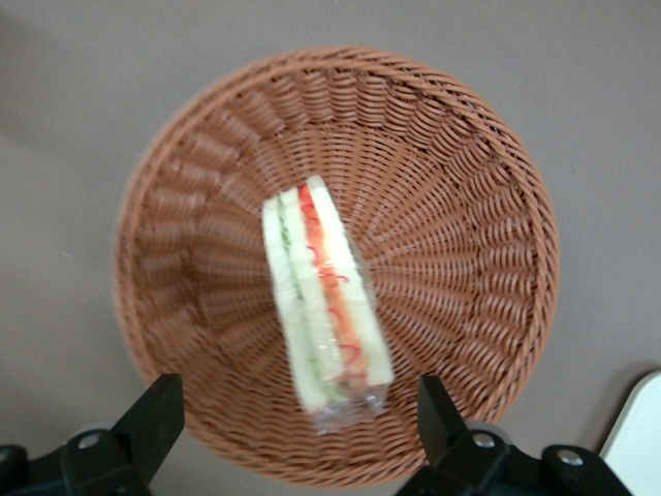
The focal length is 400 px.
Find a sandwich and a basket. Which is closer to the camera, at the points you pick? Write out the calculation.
Sandwich: at (321, 300), depth ~ 21.5 cm
Basket: at (465, 207), depth ~ 30.3 cm
Compare the depths: 21.5 < 30.3
Answer: sandwich
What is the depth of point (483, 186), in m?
0.28
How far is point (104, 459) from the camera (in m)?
0.10
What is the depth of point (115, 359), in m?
0.32
